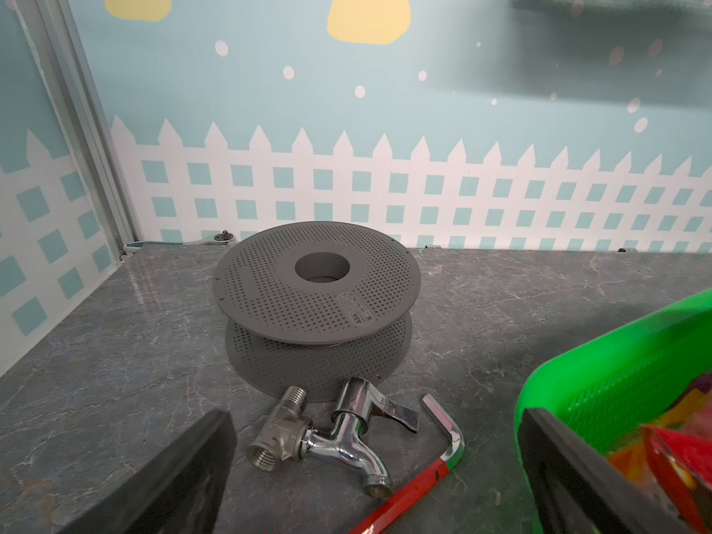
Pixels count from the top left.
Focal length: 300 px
In this image, the depth of the spot at column 303, row 55 is roughly 393 millimeters.
Behind the spot at column 350, row 474, at a greater camera distance, sits the spot at column 292, row 61, by 184 millimeters.
From where the picture was taken, the spot at column 583, row 326 is about 349 millimeters away.
Between the spot at column 583, row 326 and the spot at column 350, row 474, the distance is 319 millimeters.
Taking depth into account, the spot at column 290, row 364 and the spot at column 303, row 55 are 363 millimeters apart.
The depth of the spot at column 290, row 364 is 285 millimeters.
Between the spot at column 378, row 66 and the spot at column 675, row 329, the one more in the foreground is the spot at column 675, row 329.
The 3D distance between the spot at column 378, row 66 and the spot at column 292, row 61 comes to 115 millimeters.
